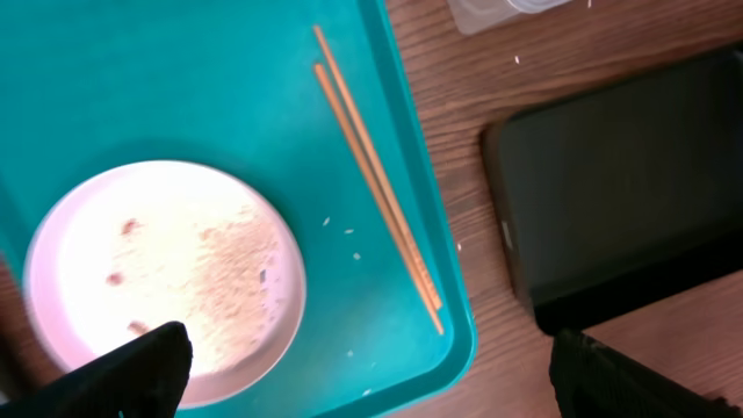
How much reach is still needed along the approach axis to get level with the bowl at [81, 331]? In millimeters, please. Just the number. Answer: 134
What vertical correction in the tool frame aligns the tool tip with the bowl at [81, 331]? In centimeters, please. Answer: 12.7 down
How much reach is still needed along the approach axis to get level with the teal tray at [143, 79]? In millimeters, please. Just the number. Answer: 204
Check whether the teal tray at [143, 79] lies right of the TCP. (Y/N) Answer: N
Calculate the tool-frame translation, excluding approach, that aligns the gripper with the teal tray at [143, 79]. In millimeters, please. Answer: 160 to the left; 39 up
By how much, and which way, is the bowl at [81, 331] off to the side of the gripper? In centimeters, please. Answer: 21.2 to the left
